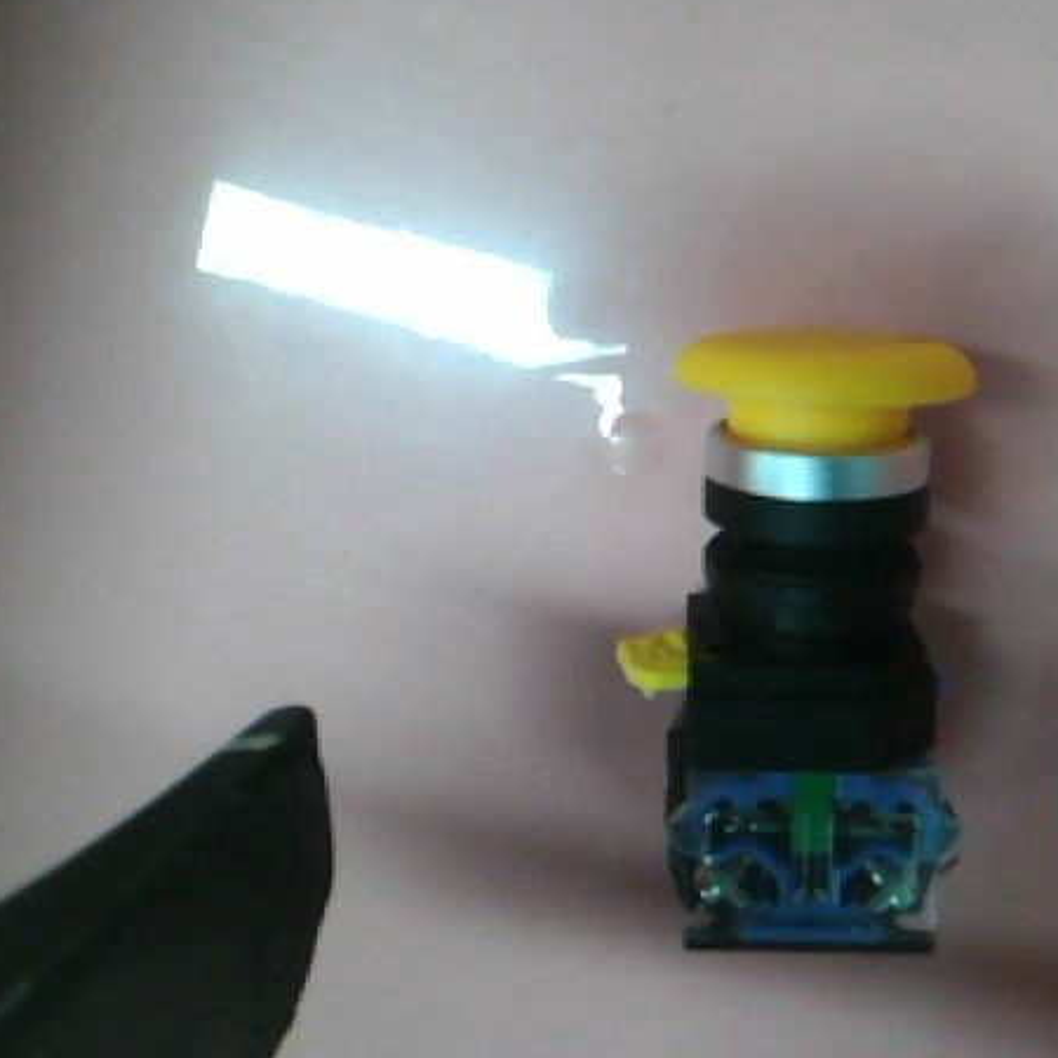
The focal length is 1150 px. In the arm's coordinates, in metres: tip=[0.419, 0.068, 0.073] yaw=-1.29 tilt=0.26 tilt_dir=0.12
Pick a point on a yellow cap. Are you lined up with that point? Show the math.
Yellow cap: at (807, 389)
Going straight down, the gripper lands at: (711, 703)
Offset right in the picture ≈ 0.012 m
Offset up in the picture ≈ 0.038 m
Picture right, in the arm's axes = (cos(yaw), sin(yaw)) = (cos(-1.29), sin(-1.29)) = (0.277, -0.961)
Picture up, in the arm's axes = (-sin(yaw), cos(yaw)) = (0.961, 0.277)
Move = offset right · picture right + offset up · picture up = 0.012 · (0.277, -0.961) + 0.038 · (0.961, 0.277) = (0.040, -0.001) m
New position = tip + move = (0.419, 0.068) + (0.040, -0.001) = (0.459, 0.067) m
Distance to move = √(0.040² + (-0.001)²) = 0.040 m
Lined up (within 0.02 m)? 0.040 ≥ 0.02, so no
